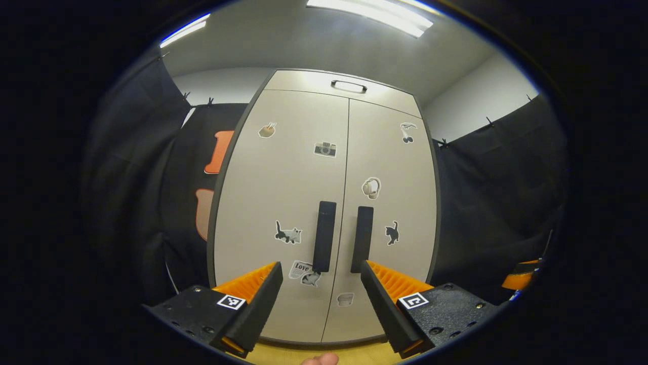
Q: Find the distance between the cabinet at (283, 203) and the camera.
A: 214 mm
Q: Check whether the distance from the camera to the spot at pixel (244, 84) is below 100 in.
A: yes
